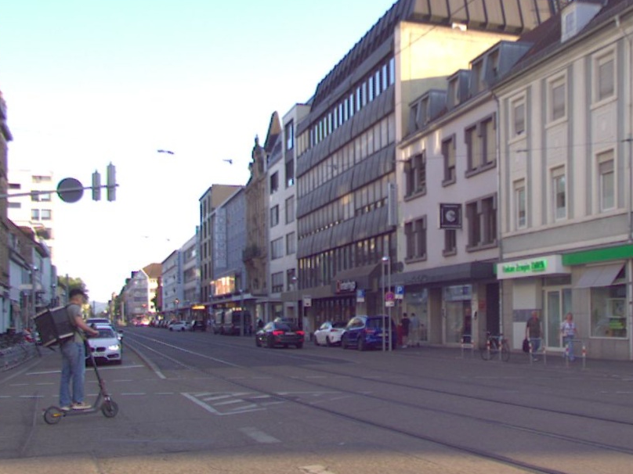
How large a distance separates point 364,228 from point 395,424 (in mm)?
40707

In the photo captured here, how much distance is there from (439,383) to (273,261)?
60825mm

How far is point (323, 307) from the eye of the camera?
5976 cm

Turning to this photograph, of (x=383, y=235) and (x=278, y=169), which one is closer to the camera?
(x=383, y=235)

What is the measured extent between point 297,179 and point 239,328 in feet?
51.9

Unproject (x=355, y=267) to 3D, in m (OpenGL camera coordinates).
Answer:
(2.72, -2.03, -52.49)

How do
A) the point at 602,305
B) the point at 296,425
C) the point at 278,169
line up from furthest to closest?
the point at 278,169
the point at 602,305
the point at 296,425

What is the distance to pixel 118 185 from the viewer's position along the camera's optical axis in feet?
79.7

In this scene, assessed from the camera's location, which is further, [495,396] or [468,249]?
[468,249]

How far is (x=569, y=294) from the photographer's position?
101 ft

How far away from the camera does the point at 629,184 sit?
24.9m

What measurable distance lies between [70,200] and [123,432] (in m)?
15.2

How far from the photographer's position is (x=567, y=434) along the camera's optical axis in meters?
8.48

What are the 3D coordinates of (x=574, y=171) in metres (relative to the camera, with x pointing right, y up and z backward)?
(9.42, 2.33, -28.05)

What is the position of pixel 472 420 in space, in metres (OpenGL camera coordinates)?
(2.04, -2.32, -9.89)

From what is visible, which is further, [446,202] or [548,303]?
[446,202]

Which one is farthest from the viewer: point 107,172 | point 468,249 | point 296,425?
point 468,249

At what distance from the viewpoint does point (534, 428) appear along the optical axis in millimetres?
9159

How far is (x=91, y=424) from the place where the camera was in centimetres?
1048

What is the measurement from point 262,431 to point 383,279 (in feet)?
92.7

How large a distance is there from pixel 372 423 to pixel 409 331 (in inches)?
1210

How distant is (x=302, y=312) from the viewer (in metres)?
67.1

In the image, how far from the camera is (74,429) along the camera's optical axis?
9923 millimetres
